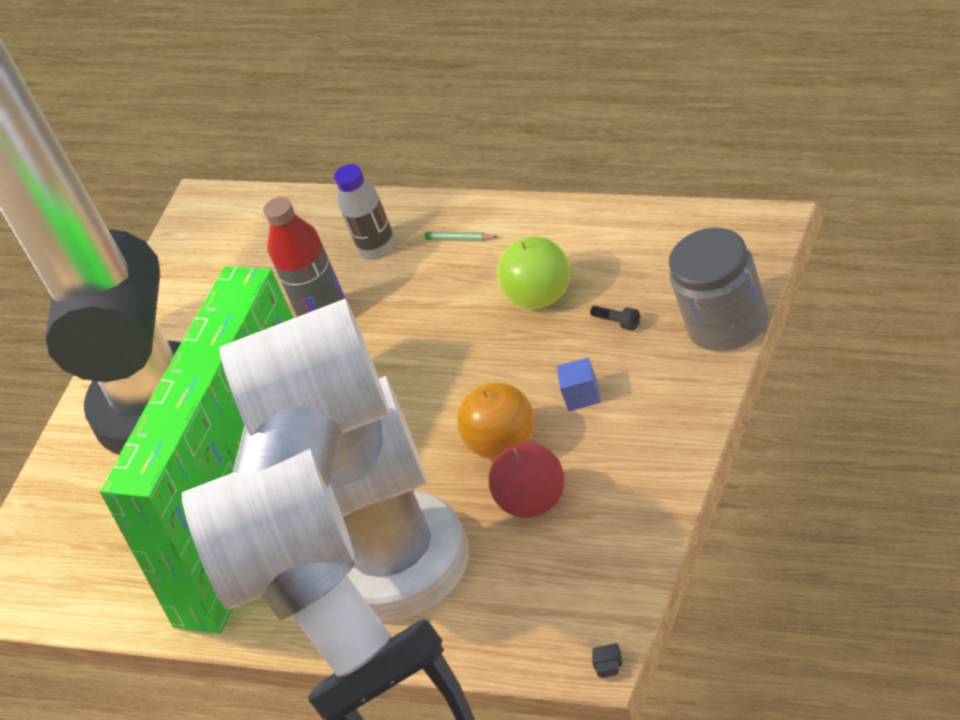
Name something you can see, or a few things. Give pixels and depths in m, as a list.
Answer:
- bottle (300, 259): 3.281 m
- pen (458, 236): 3.396 m

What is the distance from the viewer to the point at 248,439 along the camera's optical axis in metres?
2.729

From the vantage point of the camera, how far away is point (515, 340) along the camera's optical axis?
10.728ft

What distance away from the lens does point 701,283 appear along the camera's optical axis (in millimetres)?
3106

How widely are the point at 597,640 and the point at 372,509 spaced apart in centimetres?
24.4

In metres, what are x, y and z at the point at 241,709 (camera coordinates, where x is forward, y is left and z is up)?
(4.201, 0.317, -0.465)

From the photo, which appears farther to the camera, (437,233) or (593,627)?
(437,233)

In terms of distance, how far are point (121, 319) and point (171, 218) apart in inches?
16.06

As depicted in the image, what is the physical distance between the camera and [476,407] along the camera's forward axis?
311.5 cm

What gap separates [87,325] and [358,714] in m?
0.608

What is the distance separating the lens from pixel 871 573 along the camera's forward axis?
13.328 ft

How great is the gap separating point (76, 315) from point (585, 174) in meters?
1.702

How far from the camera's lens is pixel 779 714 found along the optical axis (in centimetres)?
394.5

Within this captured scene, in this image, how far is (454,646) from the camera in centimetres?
300.0

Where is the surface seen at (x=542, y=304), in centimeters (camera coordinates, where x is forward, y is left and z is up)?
(326.5, -6.5, 5.7)

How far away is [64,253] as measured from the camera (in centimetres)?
313.8

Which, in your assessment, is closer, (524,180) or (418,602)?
(418,602)

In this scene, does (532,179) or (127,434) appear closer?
(127,434)
